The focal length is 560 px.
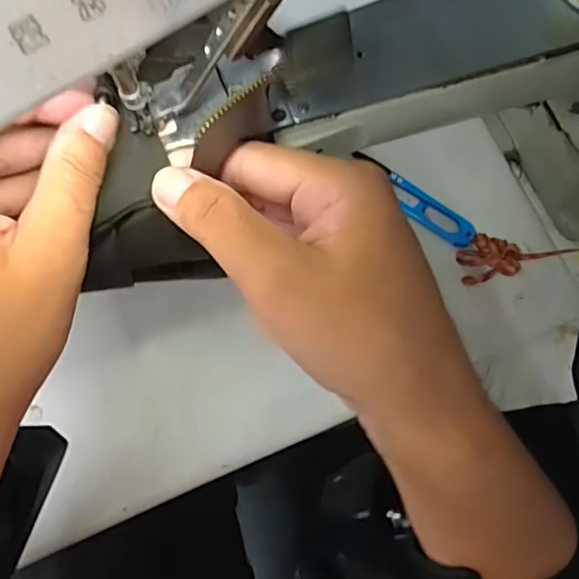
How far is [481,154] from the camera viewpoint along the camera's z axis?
1.227ft

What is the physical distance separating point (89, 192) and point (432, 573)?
20.4 cm

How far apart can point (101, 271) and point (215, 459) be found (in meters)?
0.141

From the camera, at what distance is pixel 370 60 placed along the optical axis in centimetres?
24.0

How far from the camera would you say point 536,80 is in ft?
0.808

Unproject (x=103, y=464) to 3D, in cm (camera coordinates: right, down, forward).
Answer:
(-10.5, 9.9, 32.8)

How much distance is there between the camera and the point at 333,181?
19.6 cm

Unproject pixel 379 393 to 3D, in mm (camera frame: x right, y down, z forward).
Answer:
(30, 34, 186)

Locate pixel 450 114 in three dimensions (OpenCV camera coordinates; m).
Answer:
(0.076, -0.083, 0.256)

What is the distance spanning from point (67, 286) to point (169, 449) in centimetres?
15.9

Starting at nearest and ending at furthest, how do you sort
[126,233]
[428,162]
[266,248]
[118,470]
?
[266,248] < [126,233] < [118,470] < [428,162]

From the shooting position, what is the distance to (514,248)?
13.34 inches

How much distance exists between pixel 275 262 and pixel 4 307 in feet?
0.290

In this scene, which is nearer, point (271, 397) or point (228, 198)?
point (228, 198)

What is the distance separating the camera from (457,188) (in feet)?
1.236

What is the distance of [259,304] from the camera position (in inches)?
7.37

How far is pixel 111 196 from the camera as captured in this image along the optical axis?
221 mm

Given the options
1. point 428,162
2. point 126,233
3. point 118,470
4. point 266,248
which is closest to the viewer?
point 266,248

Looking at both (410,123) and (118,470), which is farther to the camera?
(118,470)

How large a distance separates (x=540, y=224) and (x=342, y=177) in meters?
0.232

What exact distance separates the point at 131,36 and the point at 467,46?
0.177 metres

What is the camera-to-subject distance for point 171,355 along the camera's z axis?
1.124 ft

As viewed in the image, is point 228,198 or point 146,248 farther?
point 146,248
